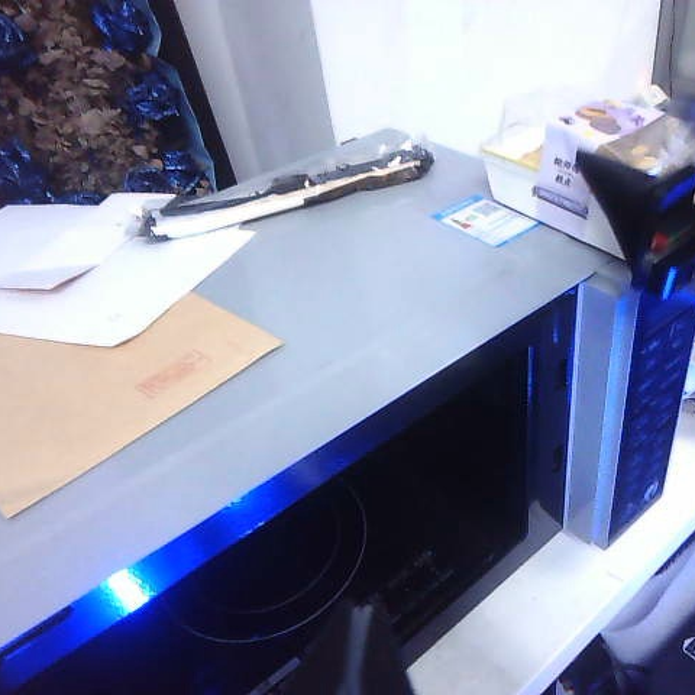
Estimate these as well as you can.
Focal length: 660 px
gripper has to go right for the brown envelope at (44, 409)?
nope
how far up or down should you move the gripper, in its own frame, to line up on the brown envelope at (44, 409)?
Move 0.100 m down.
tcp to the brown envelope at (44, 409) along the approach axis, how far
Around 0.198 m forward.
